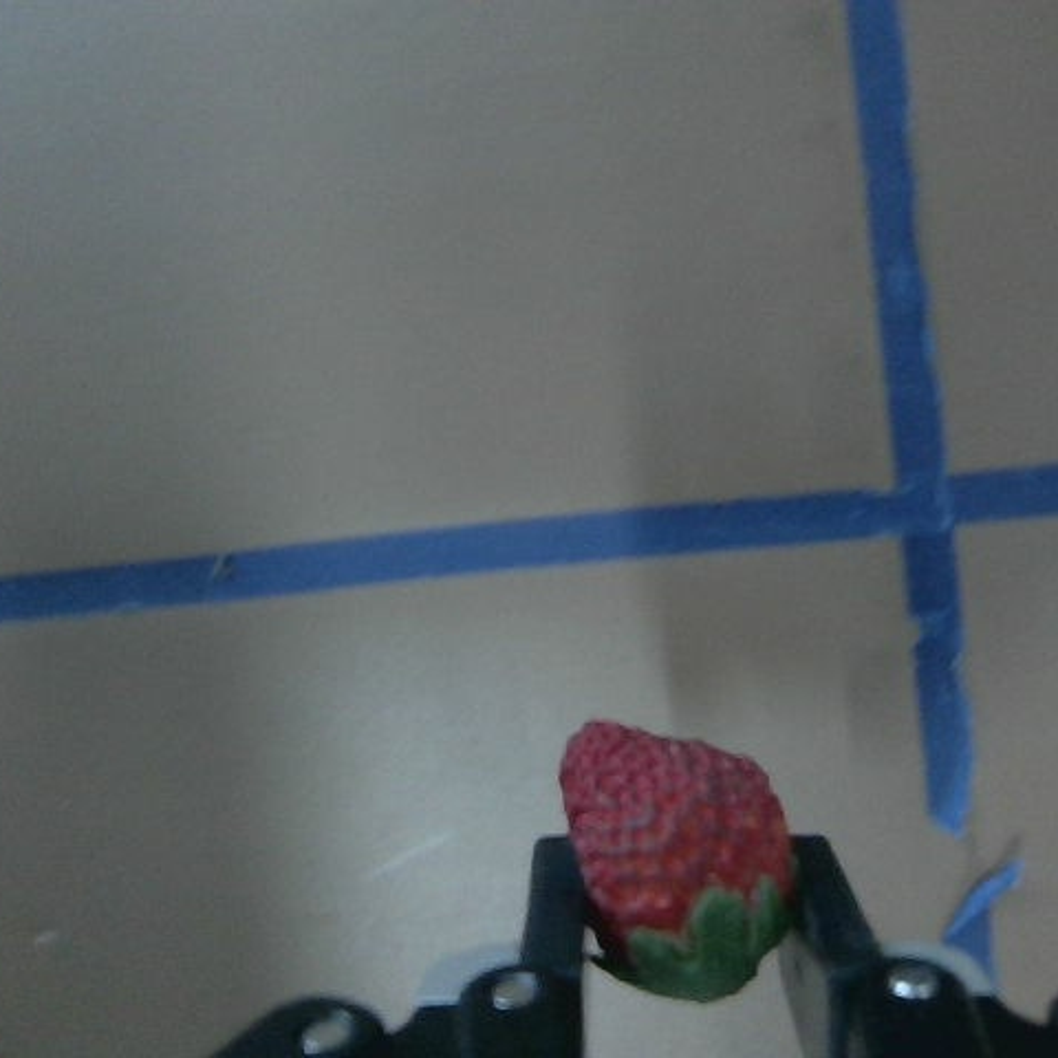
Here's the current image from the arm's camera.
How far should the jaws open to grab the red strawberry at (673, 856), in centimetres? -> About 2.9 centimetres, judging by the image.
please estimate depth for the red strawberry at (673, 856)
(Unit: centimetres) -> That's 13.6 centimetres.
